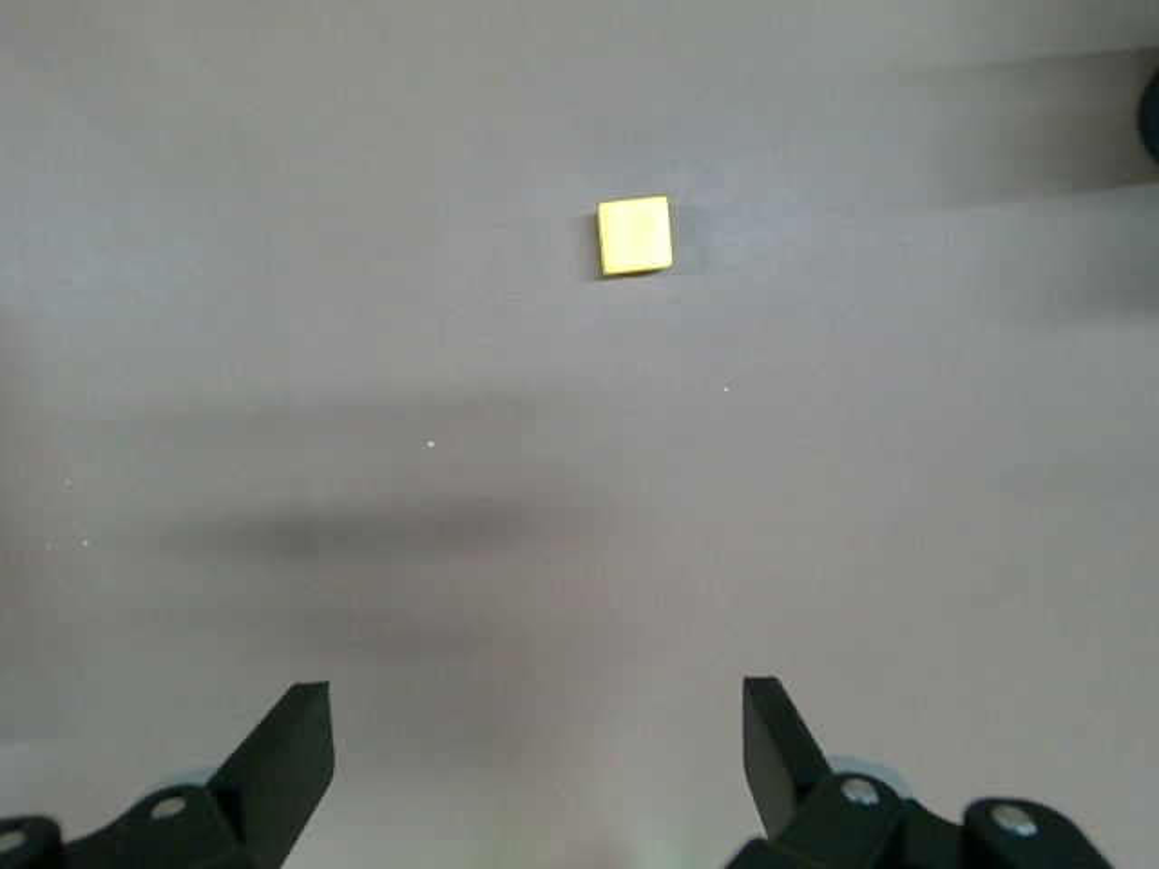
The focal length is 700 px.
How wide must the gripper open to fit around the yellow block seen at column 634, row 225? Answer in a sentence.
The width across the yellow block seen at column 634, row 225 works out to 52 millimetres.

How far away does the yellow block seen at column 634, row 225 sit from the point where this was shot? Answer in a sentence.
Along the camera's viewing axis, the yellow block seen at column 634, row 225 is 500 millimetres out.

